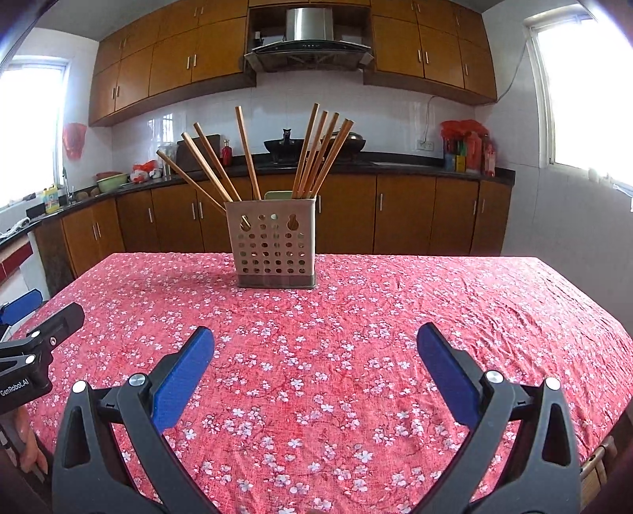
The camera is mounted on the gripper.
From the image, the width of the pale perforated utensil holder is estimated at 0.128 m.
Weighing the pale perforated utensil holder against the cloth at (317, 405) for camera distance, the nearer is the cloth.
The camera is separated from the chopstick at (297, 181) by 0.314 m.
